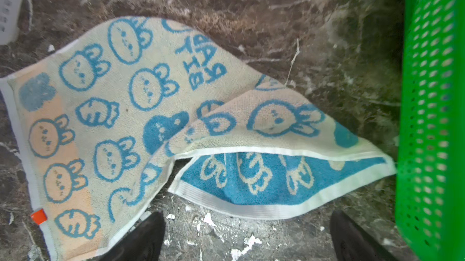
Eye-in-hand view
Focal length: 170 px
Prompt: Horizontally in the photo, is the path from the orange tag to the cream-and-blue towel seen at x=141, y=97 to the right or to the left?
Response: Right

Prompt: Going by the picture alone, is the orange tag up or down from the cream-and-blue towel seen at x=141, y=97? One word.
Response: Down

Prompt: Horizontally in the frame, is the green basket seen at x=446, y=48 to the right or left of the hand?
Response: Right

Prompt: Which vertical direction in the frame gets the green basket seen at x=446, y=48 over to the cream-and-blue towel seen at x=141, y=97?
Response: Down

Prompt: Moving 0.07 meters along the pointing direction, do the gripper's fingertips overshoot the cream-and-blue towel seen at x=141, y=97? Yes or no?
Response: No

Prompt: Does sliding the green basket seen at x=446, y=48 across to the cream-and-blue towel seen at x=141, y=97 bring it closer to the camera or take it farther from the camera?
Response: Farther

